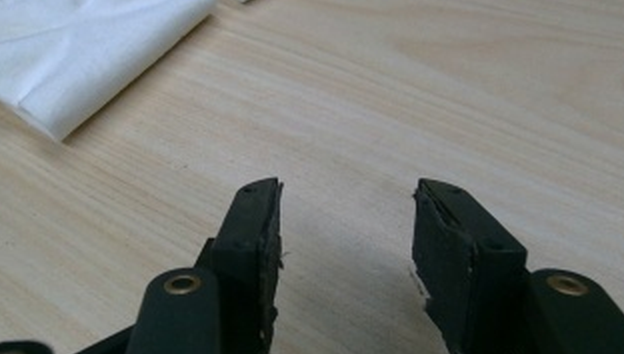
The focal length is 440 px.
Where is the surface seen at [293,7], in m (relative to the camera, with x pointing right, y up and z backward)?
(-0.008, 0.070, -0.179)

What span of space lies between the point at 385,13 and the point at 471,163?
74 millimetres

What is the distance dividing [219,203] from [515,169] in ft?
0.296

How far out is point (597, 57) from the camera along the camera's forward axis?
149mm

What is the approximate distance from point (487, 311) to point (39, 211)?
0.451 ft

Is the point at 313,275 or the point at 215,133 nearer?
the point at 313,275

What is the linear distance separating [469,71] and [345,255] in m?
0.080

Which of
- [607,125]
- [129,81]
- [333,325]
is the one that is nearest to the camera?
[333,325]

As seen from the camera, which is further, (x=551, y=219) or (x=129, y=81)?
(x=129, y=81)

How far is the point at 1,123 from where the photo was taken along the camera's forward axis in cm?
16.2

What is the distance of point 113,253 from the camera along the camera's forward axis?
12.9cm

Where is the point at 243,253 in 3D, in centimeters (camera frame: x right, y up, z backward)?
(-1.1, -1.2, -6.9)

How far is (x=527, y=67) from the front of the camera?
0.493ft

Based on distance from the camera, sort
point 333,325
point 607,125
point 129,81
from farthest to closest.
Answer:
point 129,81
point 607,125
point 333,325

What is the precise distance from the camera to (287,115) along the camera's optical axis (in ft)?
0.492

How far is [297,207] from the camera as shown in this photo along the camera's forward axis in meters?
0.131

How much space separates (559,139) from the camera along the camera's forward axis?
0.134m

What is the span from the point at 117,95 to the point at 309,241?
0.096 metres

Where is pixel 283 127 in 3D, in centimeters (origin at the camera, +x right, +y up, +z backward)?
(-1.0, 1.7, -14.7)

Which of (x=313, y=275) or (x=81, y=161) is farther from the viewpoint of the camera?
(x=81, y=161)

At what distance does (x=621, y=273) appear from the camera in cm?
11.2

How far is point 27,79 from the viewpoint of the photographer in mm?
153

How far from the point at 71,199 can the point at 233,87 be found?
67mm
